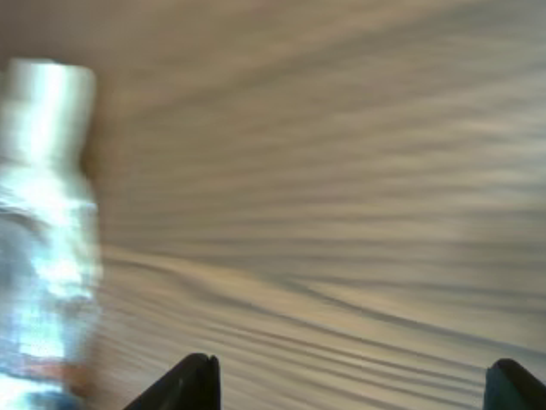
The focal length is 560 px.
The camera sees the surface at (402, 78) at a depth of 174 millimeters.
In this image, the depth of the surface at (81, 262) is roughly 305 millimeters.
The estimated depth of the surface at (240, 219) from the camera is 230 millimeters.
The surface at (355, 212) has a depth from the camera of 191 millimeters.
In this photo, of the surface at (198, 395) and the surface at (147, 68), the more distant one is the surface at (147, 68).
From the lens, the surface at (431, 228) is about 172 millimeters away.
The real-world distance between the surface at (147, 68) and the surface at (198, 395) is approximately 201 millimeters.
